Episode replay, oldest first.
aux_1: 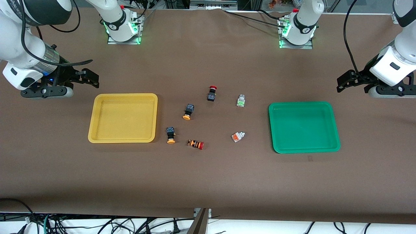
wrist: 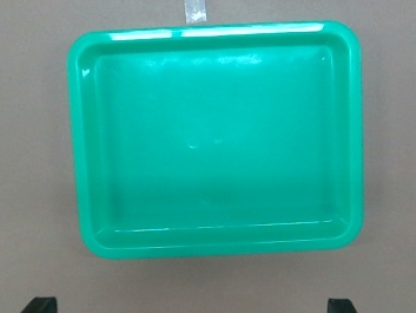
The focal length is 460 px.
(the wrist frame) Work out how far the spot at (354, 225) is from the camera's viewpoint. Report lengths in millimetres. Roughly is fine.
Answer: 528 mm
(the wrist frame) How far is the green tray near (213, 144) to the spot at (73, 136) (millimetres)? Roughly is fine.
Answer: 162 mm
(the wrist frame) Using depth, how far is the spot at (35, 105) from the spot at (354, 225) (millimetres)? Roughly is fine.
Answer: 400 mm
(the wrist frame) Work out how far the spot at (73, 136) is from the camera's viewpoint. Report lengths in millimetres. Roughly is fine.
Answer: 521 mm
